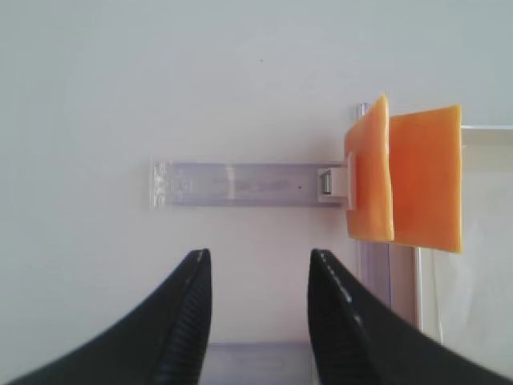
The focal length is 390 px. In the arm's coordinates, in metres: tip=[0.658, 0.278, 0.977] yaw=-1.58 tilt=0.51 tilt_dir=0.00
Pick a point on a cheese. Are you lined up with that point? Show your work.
Cheese: at (405, 181)
Where the gripper would land: (257, 242)
Offset right in the picture ≈ 0.099 m
Offset up in the picture ≈ 0.042 m
Picture right, in the arm's axes = (cos(yaw), sin(yaw)) = (cos(-1.58), sin(-1.58)) = (-0.009, -1.000)
Picture up, in the arm's axes = (-sin(yaw), cos(yaw)) = (1.000, -0.009)
Move = offset right · picture right + offset up · picture up = 0.099 · (-0.009, -1.000) + 0.042 · (1.000, -0.009) = (0.041, -0.099) m
New position = tip + move = (0.658, 0.278) + (0.041, -0.099) = (0.699, 0.179) m
Distance to move = √(0.041² + (-0.099)²) = 0.107 m
Lined up (within 0.02 m)? 0.107 ≥ 0.02, so no
